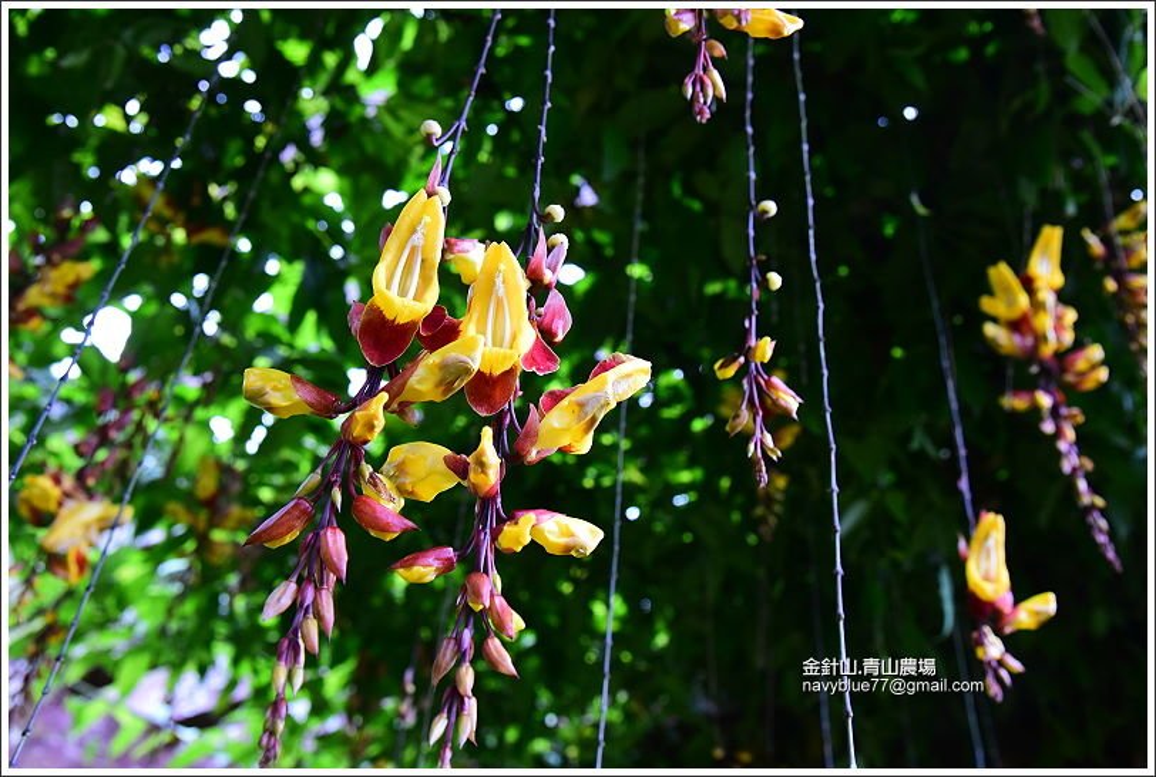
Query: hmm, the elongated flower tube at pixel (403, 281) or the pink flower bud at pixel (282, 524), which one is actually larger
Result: Looking at the elongated flower tube at pixel (403, 281) and the pink flower bud at pixel (282, 524), the one that is larger in reality is the elongated flower tube.
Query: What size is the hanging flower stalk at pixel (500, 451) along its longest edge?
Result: The overall length of the hanging flower stalk at pixel (500, 451) works out to 15.4 cm.
